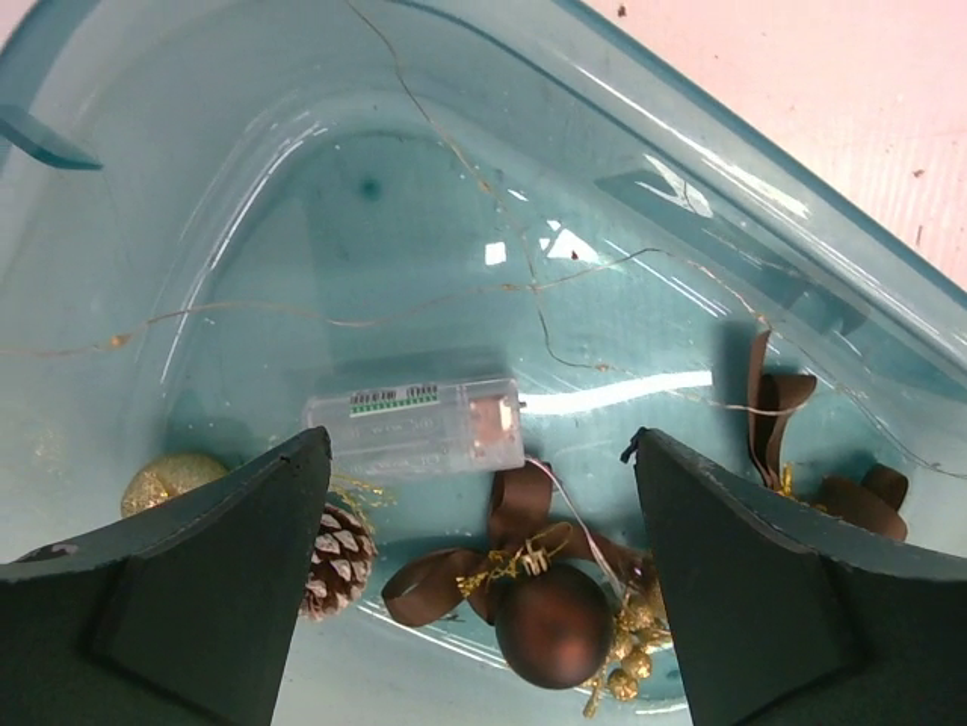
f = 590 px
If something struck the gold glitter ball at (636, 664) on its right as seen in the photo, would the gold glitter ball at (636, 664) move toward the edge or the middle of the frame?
The middle
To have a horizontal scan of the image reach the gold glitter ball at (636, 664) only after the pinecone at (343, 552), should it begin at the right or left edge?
Left
